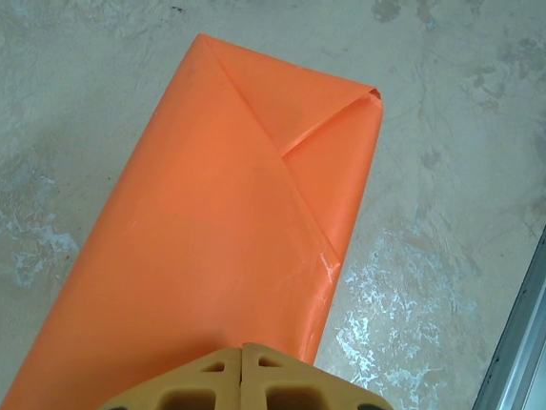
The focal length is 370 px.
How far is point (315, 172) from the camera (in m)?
0.110
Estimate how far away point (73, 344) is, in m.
0.086
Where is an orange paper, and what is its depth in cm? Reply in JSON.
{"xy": [214, 248], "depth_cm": 9.7}
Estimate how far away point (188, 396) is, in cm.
7.2
